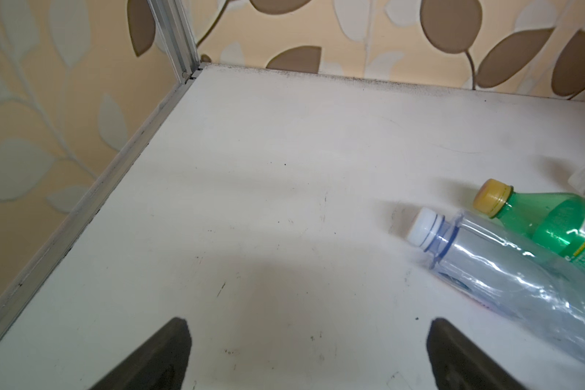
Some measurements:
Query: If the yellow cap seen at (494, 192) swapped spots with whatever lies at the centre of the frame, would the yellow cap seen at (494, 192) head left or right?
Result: left
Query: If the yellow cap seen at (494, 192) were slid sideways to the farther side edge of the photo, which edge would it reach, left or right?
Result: left
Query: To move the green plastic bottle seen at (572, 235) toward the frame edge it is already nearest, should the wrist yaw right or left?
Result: left
